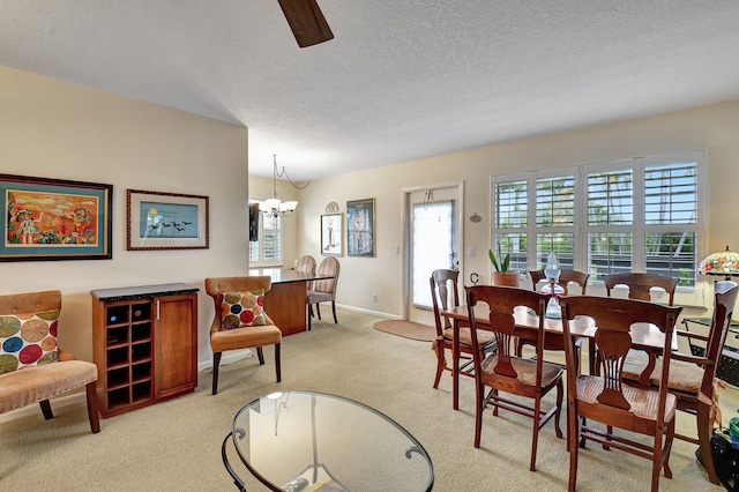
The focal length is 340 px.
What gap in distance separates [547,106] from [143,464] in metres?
3.98

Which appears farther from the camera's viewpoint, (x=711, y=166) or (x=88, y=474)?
(x=711, y=166)

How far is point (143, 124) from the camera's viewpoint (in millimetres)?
2979

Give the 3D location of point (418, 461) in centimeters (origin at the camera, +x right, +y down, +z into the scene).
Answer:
(22, 97, 153)

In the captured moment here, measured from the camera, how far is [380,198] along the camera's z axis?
555cm

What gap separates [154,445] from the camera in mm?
2125

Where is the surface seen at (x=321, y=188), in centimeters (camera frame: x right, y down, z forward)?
(-91, -109, 646)

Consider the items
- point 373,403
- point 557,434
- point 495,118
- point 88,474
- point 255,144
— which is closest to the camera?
point 88,474

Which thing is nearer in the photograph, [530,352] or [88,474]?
[88,474]

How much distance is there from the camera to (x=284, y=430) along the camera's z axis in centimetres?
185

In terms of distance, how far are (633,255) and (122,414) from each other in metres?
4.67

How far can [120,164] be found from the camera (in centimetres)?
287

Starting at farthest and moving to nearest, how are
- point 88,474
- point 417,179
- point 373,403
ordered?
point 417,179
point 373,403
point 88,474

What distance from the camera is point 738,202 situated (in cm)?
290

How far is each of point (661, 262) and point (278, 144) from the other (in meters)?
4.28

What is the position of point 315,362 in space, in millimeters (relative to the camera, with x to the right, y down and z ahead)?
(-559, 1208, 3529)

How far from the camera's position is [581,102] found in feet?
9.62

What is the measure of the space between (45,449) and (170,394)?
75 cm

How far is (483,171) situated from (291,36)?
3048mm

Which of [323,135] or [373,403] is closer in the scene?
[373,403]

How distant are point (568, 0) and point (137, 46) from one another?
2500 mm

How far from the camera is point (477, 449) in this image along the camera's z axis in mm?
2082

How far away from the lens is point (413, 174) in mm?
5129
